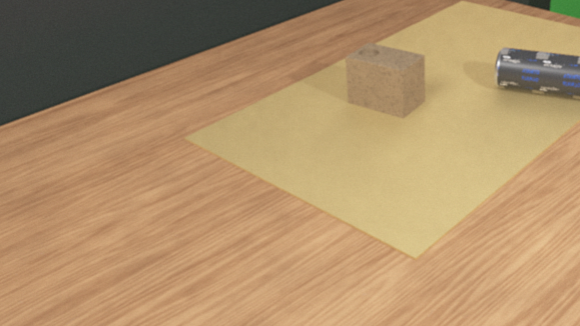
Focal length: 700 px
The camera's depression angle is 32°.
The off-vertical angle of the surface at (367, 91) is 0°.
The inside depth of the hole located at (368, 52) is 0.5 cm.
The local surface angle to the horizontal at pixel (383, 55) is 1°.
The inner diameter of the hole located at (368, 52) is 2.6 cm.
